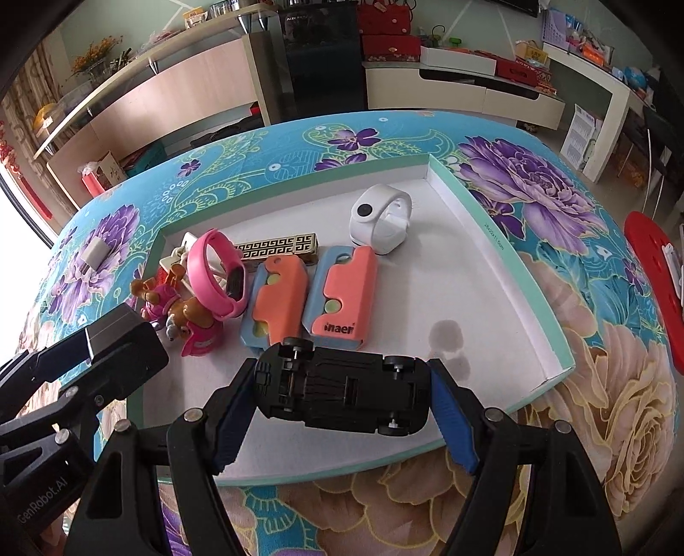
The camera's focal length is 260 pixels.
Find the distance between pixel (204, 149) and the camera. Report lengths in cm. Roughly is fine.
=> Approximately 34 cm
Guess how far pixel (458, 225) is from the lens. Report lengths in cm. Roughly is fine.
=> Approximately 21 cm
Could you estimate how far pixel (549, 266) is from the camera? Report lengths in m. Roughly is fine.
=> Approximately 0.18 m
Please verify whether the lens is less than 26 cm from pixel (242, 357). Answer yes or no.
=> Yes
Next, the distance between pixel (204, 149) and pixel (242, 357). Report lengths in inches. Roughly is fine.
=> Approximately 14 in
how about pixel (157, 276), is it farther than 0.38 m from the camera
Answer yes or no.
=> No
